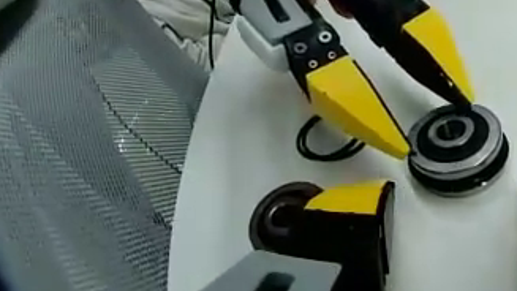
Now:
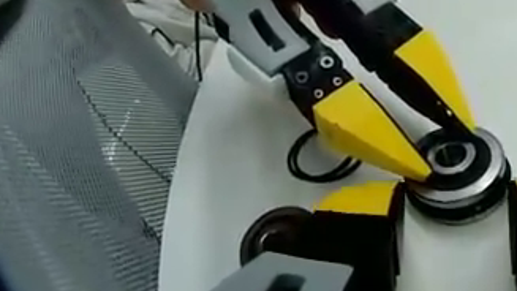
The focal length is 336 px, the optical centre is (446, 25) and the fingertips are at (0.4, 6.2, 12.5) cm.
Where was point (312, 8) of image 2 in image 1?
out of view
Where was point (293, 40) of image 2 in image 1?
[297, 14]
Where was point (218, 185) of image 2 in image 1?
[231, 164]
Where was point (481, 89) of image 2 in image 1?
[489, 73]
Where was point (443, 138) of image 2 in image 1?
[446, 114]
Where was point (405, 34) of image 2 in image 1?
[413, 10]
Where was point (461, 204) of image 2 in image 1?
[460, 176]
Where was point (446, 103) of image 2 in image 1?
[449, 76]
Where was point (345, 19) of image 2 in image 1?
out of view
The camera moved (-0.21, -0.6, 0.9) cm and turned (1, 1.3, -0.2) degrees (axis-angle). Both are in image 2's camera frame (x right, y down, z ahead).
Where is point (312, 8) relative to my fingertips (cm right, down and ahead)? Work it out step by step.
Same point in image 1: out of view, so can't triangulate
Depth ~ 17.2 cm
Right of the camera ~ -7.3 cm
Down from the camera ~ -0.9 cm
From the fingertips = (right, down, depth) - fingertips = (-7.3, -0.9, 17.2) - (0.4, 6.2, 12.5) = (-7.7, -7.1, 4.7) cm
Between the fingers? no
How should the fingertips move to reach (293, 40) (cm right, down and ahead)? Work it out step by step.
Same point in image 1: (297, 14)
Lens distortion: too large to triangulate
Depth ~ 13.1 cm
Right of the camera ~ -6.5 cm
Down from the camera ~ 0.6 cm
From the fingertips = (right, down, depth) - fingertips = (-6.5, 0.6, 13.1) - (0.4, 6.2, 12.5) = (-6.9, -5.6, 0.6) cm
Between the fingers? no
